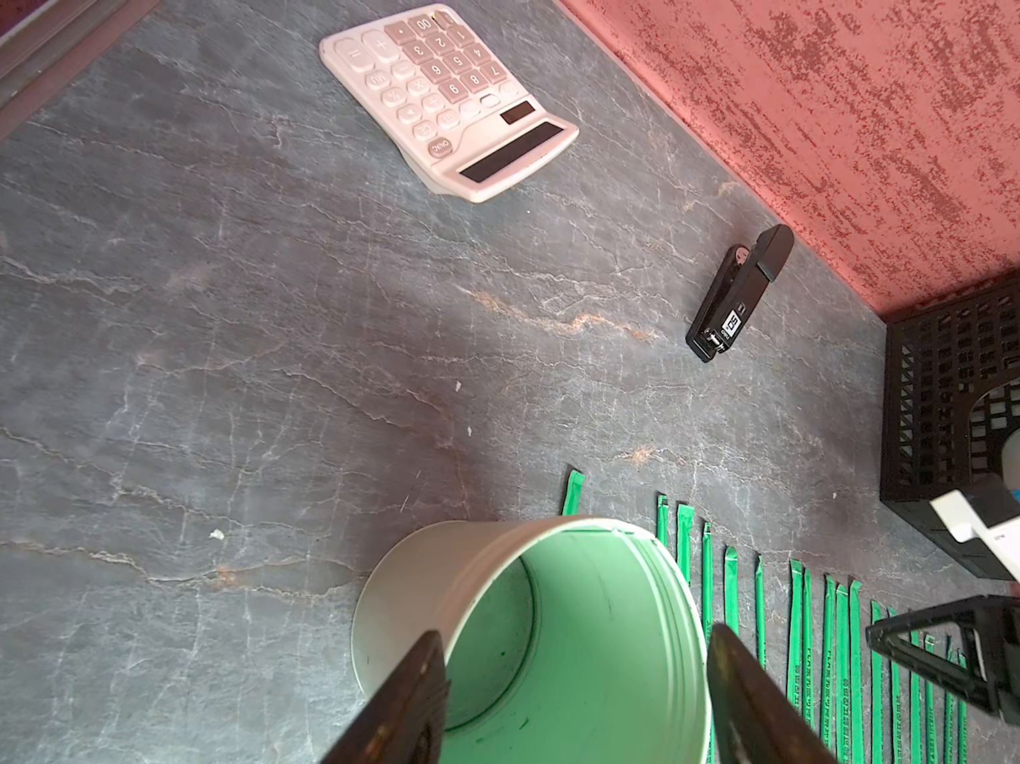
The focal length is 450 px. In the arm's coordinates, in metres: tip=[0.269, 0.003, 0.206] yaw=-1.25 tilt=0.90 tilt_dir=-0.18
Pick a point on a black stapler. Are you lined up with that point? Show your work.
Black stapler: at (751, 267)
Spot straight below the gripper: (397, 579)
Error right in the image: about 0.282 m
Error up in the image: about 0.250 m
Image right, in the arm's axes = (cos(yaw), sin(yaw)) = (cos(-1.25), sin(-1.25)) = (0.315, -0.949)
Image up, in the arm's axes = (-sin(yaw), cos(yaw)) = (0.949, 0.315)
Move = error right * image right + error up * image up = 0.282 * (0.315, -0.949) + 0.250 * (0.949, 0.315) = (0.326, -0.189) m
Target = tip + move = (0.269, 0.003) + (0.326, -0.189) = (0.595, -0.186) m
Length of the move = sqrt(0.326^2 + (-0.189)^2) = 0.377 m
Lined up (within 0.02 m)? 0.377 >= 0.02, so no
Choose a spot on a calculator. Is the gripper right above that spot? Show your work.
Calculator: at (471, 131)
Spot straight below the gripper: (397, 579)
Error right in the image: about 0.014 m
Error up in the image: about 0.277 m
Image right, in the arm's axes = (cos(yaw), sin(yaw)) = (cos(-1.25), sin(-1.25)) = (0.315, -0.949)
Image up, in the arm's axes = (-sin(yaw), cos(yaw)) = (0.949, 0.315)
Move = error right * image right + error up * image up = 0.014 * (0.315, -0.949) + 0.277 * (0.949, 0.315) = (0.267, 0.074) m
Target = tip + move = (0.269, 0.003) + (0.267, 0.074) = (0.536, 0.077) m
Length of the move = sqrt(0.267^2 + 0.074^2) = 0.277 m
Lined up (within 0.02 m)? 0.277 >= 0.02, so no
